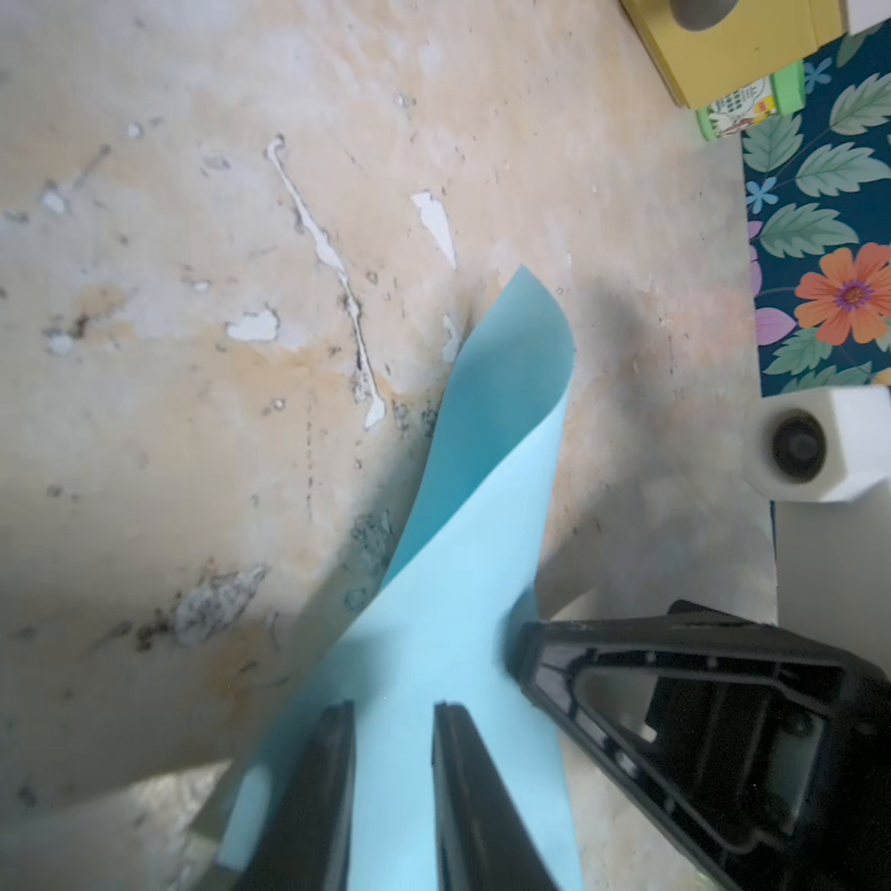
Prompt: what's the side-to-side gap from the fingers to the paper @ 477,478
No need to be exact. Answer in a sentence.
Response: The arm's lateral step to align the jaws with the paper @ 477,478 is 2 cm right.

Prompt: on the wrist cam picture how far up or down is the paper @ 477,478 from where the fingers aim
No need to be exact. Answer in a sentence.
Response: In the eye-in-hand camera, the up/down gap between the gripper's aim and the paper @ 477,478 is 3 cm up.

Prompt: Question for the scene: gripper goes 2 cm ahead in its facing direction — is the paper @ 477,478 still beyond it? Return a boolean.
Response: True

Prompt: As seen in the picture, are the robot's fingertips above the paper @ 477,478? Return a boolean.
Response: False.

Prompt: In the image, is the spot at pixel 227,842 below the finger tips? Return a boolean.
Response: True.

